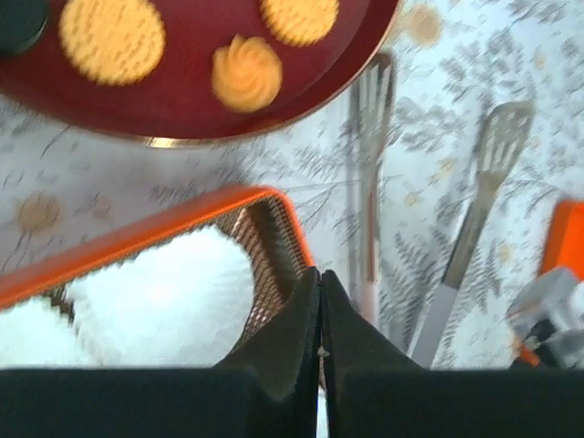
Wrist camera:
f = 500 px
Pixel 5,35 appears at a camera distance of 23 centimetres.
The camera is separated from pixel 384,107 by 34 centimetres.
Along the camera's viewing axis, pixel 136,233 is 26 centimetres out.
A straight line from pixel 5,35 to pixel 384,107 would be 22 centimetres long.
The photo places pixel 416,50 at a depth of 34 centimetres.
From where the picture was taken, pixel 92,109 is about 26 centimetres away.
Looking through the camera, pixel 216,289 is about 30 centimetres away.
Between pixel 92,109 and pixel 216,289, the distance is 12 centimetres.
